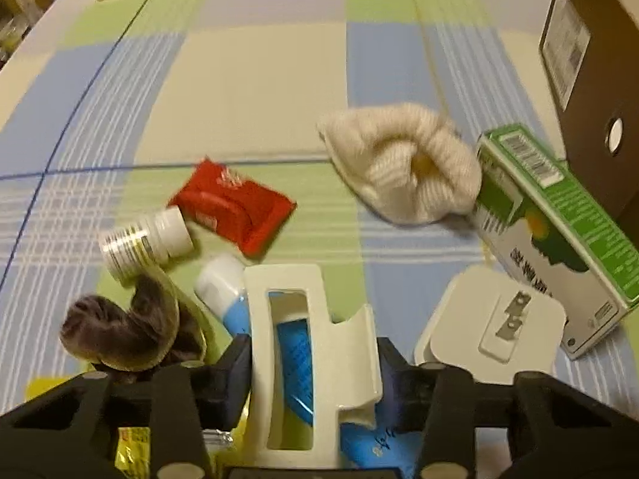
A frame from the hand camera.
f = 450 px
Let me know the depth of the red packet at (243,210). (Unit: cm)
24.0 centimetres.

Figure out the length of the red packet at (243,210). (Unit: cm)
5.9 centimetres.

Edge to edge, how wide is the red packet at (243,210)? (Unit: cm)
3.5 centimetres.

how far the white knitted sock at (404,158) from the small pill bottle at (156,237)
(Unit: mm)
133 millimetres.

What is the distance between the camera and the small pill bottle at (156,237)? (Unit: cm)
22.4 centimetres.

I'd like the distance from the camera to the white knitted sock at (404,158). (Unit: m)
0.220 metres.

